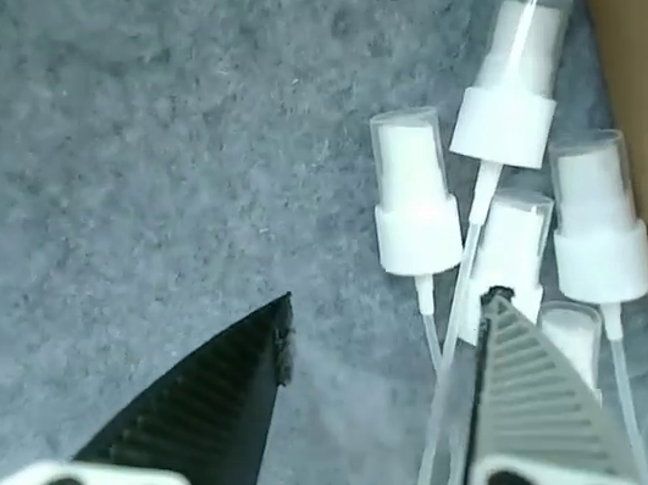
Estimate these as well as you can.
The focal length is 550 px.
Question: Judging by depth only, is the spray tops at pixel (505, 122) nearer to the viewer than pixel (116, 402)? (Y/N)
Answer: Y

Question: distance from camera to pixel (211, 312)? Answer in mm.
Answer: 180 millimeters

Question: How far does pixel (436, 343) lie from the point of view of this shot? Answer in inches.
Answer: 7 inches

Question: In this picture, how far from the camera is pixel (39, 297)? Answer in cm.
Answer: 18 centimeters

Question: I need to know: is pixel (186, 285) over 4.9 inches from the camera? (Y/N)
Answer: Y

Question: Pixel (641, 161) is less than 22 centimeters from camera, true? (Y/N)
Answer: Y

